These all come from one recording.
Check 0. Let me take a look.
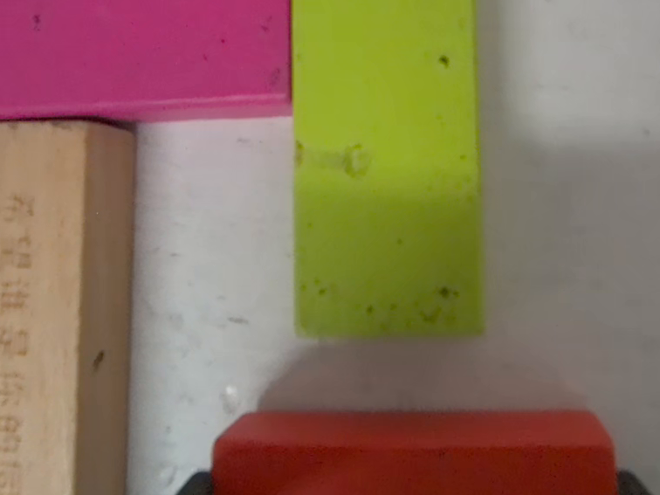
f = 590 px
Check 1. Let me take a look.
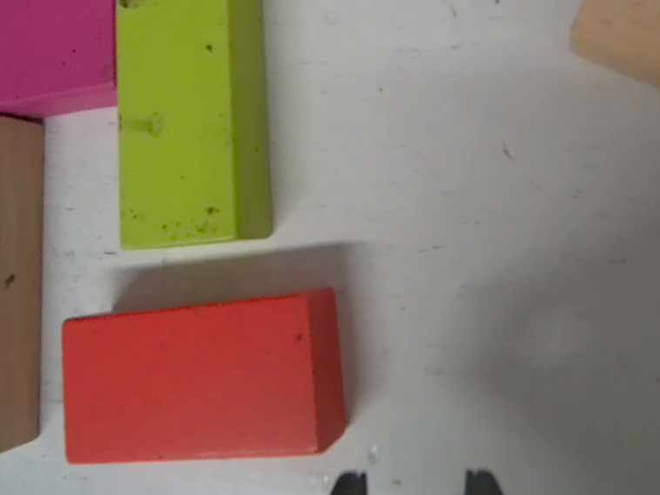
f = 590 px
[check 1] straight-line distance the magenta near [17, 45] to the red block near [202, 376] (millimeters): 88
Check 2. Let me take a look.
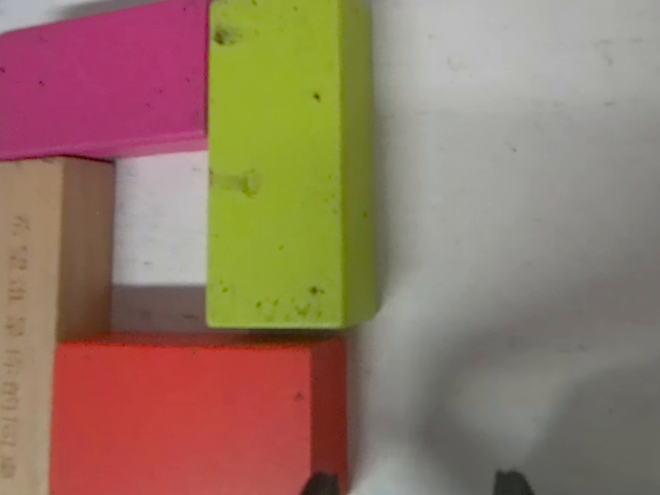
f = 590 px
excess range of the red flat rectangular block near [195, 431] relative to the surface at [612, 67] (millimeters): 23
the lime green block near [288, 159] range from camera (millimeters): 111
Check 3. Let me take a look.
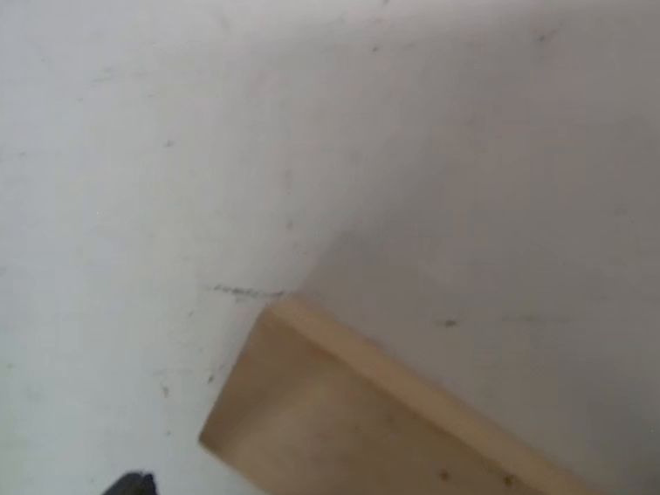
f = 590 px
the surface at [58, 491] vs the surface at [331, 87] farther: surface at [58, 491]
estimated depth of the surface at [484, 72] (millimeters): 102
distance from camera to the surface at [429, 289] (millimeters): 107
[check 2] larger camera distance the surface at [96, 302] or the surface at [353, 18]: surface at [96, 302]
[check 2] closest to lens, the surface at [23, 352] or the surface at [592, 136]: surface at [592, 136]
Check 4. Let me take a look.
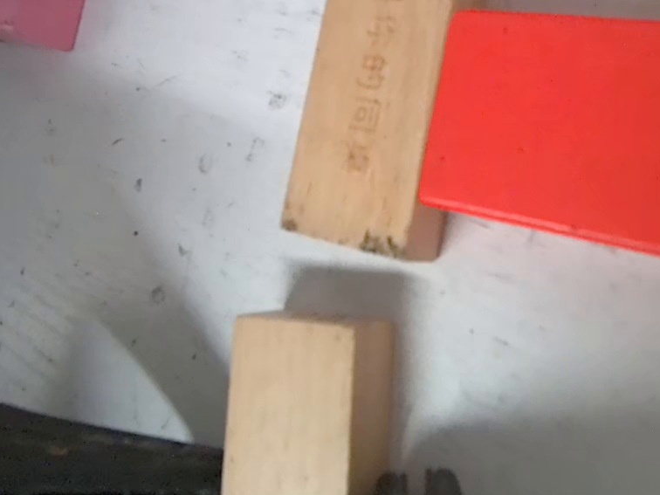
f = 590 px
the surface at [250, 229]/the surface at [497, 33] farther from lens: surface at [250, 229]
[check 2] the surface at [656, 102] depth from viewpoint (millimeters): 95
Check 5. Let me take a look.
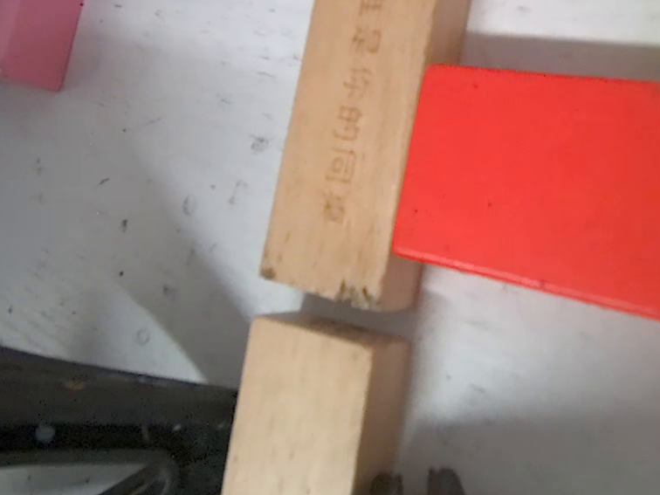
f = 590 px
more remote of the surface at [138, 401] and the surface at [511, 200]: surface at [138, 401]
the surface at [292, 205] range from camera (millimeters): 105
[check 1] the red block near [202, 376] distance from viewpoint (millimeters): 131
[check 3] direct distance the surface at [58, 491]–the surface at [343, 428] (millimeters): 67
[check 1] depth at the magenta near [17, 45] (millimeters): 150
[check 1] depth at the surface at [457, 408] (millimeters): 125
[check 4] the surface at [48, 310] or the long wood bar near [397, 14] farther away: surface at [48, 310]
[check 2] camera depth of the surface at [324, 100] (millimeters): 108
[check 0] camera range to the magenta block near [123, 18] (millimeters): 100
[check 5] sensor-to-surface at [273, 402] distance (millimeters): 104
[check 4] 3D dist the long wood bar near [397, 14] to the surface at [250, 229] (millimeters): 52
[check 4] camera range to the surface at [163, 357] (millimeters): 136
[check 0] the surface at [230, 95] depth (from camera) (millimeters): 96
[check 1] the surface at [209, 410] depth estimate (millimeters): 131
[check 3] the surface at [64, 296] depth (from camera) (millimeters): 129
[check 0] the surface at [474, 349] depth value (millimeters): 102
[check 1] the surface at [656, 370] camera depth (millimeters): 110
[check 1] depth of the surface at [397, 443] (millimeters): 131
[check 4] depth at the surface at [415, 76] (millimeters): 92
